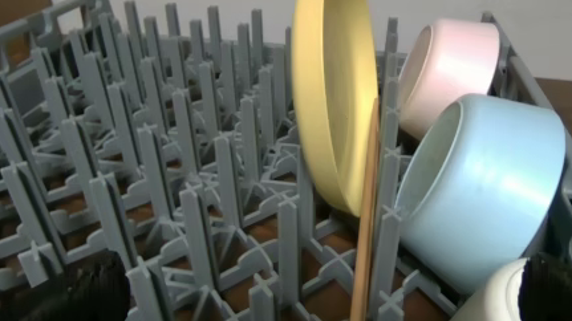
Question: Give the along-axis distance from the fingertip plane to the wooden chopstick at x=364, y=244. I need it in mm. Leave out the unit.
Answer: 130

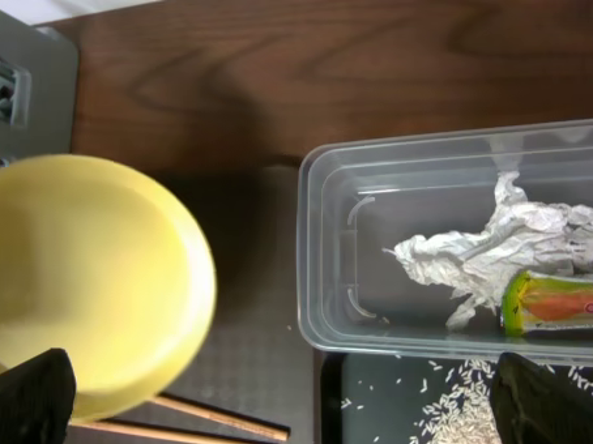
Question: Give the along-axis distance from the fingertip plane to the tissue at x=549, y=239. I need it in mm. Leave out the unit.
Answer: 197

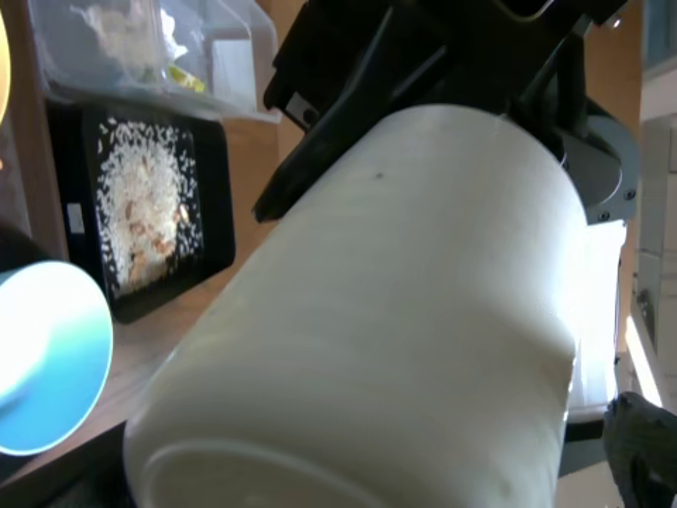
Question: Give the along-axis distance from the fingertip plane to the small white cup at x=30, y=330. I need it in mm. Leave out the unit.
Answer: 201

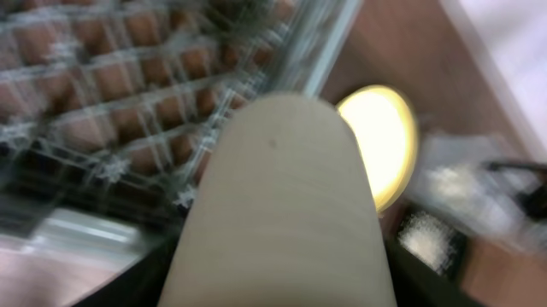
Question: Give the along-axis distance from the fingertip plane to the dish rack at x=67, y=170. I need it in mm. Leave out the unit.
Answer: 134

